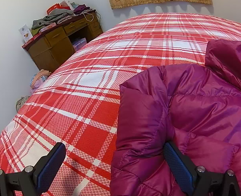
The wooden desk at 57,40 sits 116.0 cm from the camera.
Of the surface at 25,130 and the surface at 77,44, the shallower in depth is the surface at 25,130.
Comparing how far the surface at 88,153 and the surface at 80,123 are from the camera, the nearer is the surface at 88,153.
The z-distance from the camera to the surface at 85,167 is 10.2 cm.
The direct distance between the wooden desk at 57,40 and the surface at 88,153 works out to 145.1 cm.
